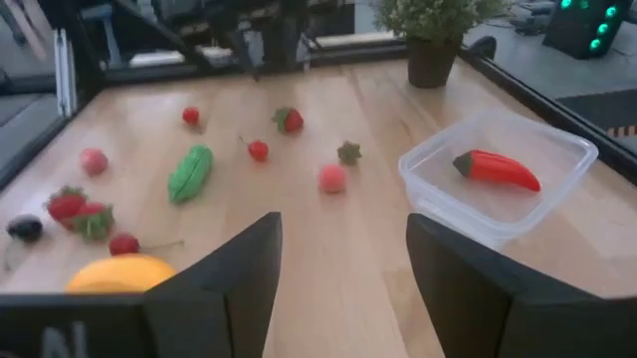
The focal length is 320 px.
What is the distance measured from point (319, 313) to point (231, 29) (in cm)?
28.6

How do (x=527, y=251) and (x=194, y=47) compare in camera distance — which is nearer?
(x=527, y=251)

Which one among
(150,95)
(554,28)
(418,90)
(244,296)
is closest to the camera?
(244,296)

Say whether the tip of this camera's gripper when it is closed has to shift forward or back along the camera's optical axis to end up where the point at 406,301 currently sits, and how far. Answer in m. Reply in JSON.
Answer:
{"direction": "forward", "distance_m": 0.143}

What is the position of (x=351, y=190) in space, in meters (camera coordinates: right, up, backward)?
(0.039, -0.013, -0.357)

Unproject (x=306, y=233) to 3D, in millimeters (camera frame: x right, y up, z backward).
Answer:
(-10, -53, -313)

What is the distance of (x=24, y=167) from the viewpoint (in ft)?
1.432

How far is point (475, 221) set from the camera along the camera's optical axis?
0.831 ft

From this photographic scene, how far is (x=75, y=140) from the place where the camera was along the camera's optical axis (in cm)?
48.4

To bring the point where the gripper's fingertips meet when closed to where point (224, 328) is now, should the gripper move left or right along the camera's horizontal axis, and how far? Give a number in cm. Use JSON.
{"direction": "left", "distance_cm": 2.6}

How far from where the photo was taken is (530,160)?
1.214ft

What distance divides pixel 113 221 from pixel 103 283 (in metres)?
0.107

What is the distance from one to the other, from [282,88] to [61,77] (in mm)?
395

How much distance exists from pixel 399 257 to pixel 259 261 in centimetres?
23.4

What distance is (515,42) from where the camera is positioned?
3.301m

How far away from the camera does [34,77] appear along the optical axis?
0.659 meters

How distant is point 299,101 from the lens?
537 mm

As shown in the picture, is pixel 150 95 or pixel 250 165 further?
pixel 150 95

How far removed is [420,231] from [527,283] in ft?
0.113

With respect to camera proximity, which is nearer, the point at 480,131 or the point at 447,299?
the point at 447,299

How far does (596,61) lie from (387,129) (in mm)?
3500

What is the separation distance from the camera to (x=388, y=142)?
16.79 inches

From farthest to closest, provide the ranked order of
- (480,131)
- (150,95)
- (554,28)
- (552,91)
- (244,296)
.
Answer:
(554,28) → (552,91) → (150,95) → (480,131) → (244,296)

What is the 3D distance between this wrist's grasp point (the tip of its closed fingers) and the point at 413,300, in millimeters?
175

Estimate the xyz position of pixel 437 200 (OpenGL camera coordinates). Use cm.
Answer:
(10.6, -1.9, -28.2)

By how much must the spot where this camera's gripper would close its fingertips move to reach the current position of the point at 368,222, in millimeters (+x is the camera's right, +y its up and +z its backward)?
(41, -25, -211)

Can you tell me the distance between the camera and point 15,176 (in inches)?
16.57
